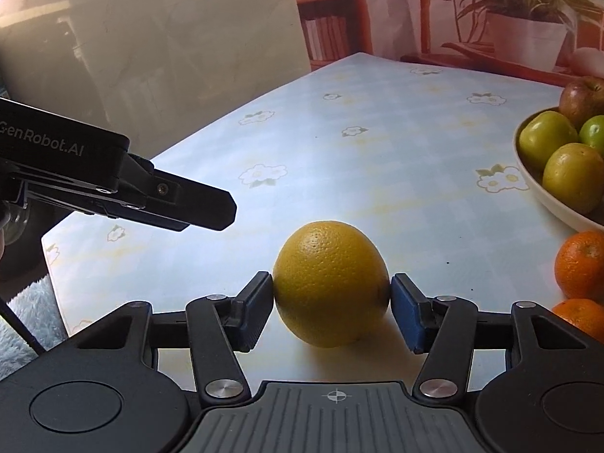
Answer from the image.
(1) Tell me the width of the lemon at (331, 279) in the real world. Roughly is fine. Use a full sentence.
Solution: The lemon at (331, 279) is approximately 0.04 metres in width.
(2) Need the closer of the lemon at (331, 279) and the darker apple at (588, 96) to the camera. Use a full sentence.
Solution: Comparing the lemon at (331, 279) with the darker apple at (588, 96), the nearer to the camera is the lemon.
